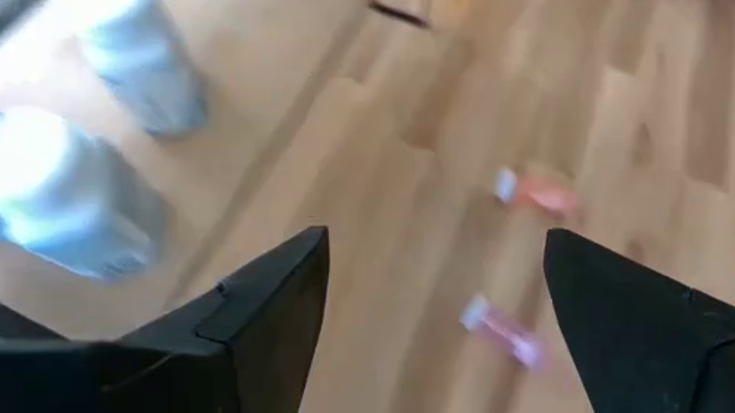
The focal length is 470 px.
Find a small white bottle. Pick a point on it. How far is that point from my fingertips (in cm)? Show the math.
Where the fingertips would meet: at (447, 251), depth ≈ 11.0 cm
Small white bottle: at (76, 206), depth ≈ 18.2 cm
Ahead = object depth − fingertip depth = 18.2 − 11.0 = 7.2 cm
Right of the fingertips ≈ -13.7 cm
Down from the fingertips ≈ -0.4 cm
Total distance = √(ahead² + right² + down²) = √(7.2² + (-13.7)² + (-0.4)²) = 15.5 cm
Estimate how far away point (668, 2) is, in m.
0.554
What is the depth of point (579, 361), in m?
0.091
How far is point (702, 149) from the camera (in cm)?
46.1
